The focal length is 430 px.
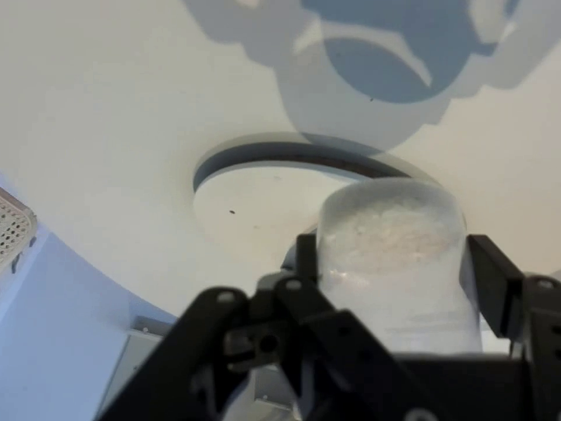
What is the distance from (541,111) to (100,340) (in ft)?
7.540

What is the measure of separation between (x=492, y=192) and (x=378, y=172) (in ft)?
0.215

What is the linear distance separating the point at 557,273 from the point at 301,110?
22.5cm

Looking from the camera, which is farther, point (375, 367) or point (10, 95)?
point (10, 95)

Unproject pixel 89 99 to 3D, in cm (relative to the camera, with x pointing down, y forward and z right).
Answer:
(-6.6, 26.3, -11.3)

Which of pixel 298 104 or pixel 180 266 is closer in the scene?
pixel 298 104

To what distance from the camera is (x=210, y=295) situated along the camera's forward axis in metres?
0.117

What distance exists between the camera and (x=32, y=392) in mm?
2020

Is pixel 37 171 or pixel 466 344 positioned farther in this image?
pixel 37 171

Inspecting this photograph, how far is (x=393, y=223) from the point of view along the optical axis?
0.152 metres

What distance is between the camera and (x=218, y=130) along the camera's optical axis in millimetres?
256

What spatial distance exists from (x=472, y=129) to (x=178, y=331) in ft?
0.542

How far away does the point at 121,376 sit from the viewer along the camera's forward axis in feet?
6.870

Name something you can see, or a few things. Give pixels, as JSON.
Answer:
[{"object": "clear cup", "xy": [395, 280]}]

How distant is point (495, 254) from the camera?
5.44 inches

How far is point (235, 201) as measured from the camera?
11.54 inches

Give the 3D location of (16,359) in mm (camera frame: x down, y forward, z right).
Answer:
(685, 2068, -1208)

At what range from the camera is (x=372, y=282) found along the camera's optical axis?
147mm
